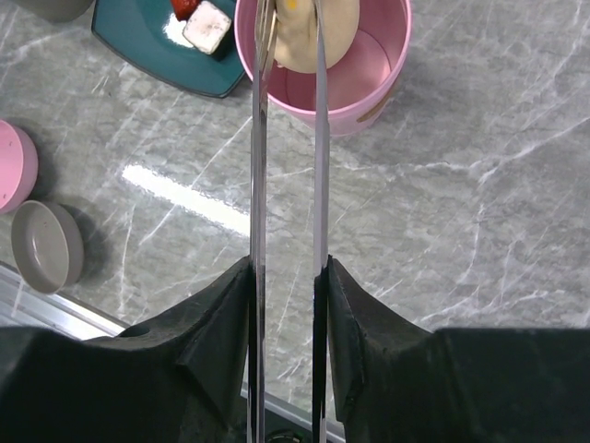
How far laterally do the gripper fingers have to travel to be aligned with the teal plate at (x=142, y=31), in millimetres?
left 163 mm
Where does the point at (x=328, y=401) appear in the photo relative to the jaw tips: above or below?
below
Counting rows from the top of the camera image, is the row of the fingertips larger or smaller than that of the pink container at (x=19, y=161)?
larger
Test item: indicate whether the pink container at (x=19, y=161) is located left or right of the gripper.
left
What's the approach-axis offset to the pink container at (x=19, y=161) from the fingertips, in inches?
9.6 in
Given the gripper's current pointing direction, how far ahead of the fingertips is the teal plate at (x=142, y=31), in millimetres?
306 mm
